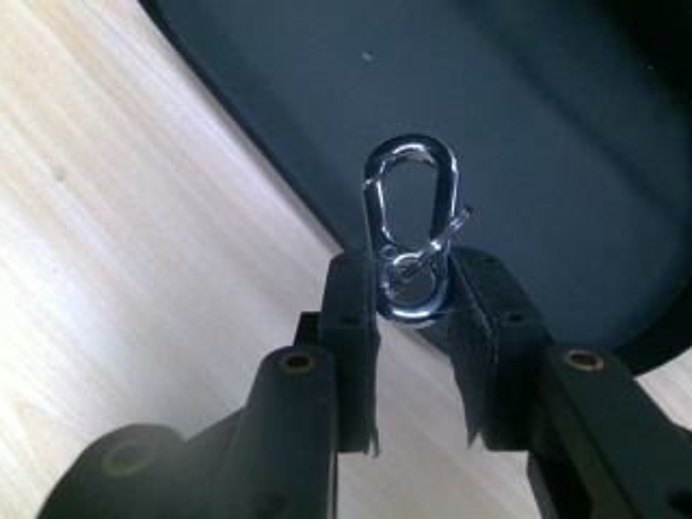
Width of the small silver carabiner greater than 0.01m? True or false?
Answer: true
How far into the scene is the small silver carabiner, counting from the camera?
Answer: about 0.104m
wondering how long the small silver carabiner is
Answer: about 0.043m
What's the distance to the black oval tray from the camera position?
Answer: about 0.196m
